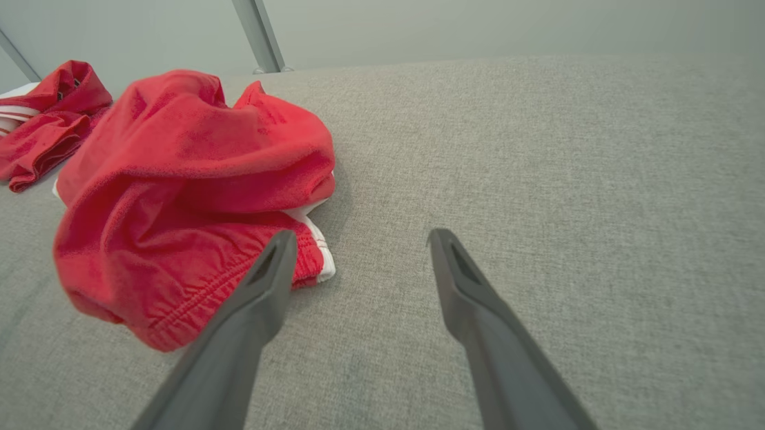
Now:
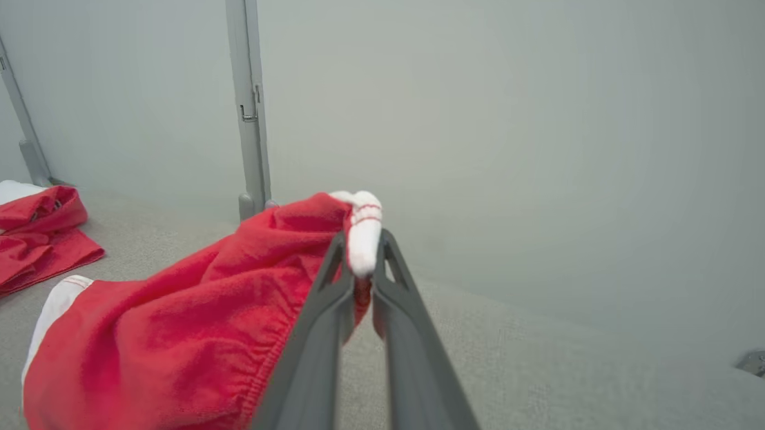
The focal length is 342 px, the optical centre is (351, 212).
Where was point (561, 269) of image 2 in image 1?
[615, 29]
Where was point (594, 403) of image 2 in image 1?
[674, 81]
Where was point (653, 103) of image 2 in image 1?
out of view
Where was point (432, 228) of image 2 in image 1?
[461, 30]
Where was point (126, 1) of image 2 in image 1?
out of view
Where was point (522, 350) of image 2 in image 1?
[583, 64]
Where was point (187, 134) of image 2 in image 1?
[180, 21]
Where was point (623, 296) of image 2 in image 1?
[690, 39]
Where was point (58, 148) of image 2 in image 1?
hidden
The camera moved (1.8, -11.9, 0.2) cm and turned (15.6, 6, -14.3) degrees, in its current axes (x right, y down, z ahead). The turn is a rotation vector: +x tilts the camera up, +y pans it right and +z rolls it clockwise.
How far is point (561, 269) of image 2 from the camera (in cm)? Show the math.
Same point in image 1: (615, 29)
Lens distortion: too large to triangulate
Estimated depth ≈ 54.1 cm
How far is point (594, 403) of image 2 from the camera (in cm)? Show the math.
Same point in image 1: (674, 81)
Lens distortion: too large to triangulate
Estimated depth ≈ 26.2 cm
